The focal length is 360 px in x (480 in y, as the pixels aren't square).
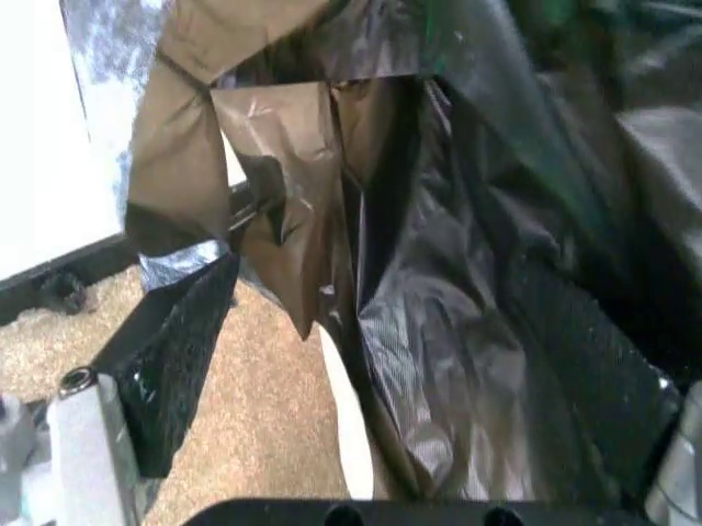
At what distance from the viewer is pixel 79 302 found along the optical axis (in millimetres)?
456

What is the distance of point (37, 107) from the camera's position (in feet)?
1.11

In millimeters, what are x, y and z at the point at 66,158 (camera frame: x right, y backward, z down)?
(-303, -377, -86)

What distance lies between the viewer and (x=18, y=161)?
35.6 cm

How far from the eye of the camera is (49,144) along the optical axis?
36.1 cm

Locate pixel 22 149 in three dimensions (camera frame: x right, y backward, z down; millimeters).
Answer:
(-327, -352, -87)

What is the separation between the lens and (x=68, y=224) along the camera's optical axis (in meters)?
0.42

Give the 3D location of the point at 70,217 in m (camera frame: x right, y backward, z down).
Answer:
(-0.332, -0.419, -0.043)

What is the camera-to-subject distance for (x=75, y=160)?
38.3 cm

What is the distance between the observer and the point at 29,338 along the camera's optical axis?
43.1 cm

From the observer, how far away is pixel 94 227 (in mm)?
442

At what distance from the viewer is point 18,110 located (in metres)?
0.33
